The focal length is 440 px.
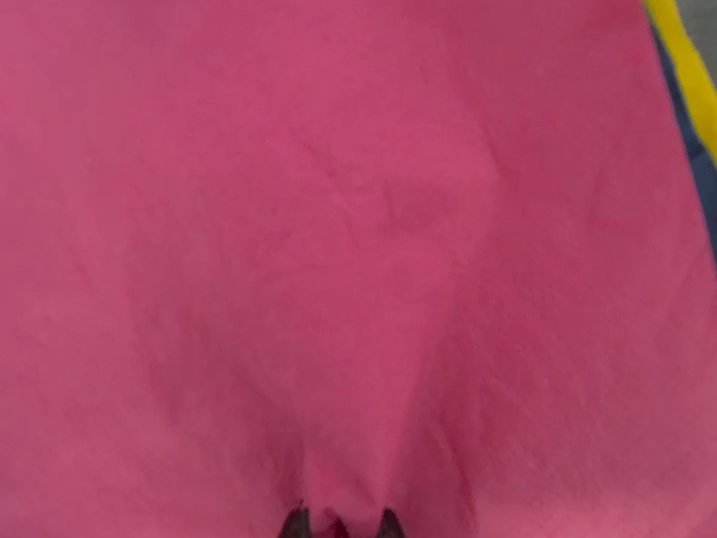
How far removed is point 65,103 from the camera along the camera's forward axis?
0.088m

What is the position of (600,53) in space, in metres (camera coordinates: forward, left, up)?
(0.084, -0.043, 0.036)

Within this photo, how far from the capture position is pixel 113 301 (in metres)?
0.093

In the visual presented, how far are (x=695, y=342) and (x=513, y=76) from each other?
0.190 ft

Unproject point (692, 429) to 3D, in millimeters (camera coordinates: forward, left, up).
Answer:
(87, -63, -29)

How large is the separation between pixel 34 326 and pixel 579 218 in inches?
4.52

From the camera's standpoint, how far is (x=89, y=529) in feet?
0.306

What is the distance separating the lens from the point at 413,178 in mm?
89

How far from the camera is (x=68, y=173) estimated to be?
0.090m

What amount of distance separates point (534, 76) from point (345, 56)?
35mm

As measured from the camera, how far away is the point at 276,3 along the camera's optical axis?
0.085 metres

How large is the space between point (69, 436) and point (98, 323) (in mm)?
25

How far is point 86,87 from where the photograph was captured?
0.088 m

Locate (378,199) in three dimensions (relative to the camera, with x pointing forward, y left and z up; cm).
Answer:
(9.0, -0.4, 1.3)

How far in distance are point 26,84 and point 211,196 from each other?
0.042 metres

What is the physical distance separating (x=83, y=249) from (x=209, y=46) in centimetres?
4.8

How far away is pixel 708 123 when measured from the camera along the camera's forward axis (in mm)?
89

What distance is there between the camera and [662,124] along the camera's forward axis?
8.5 cm
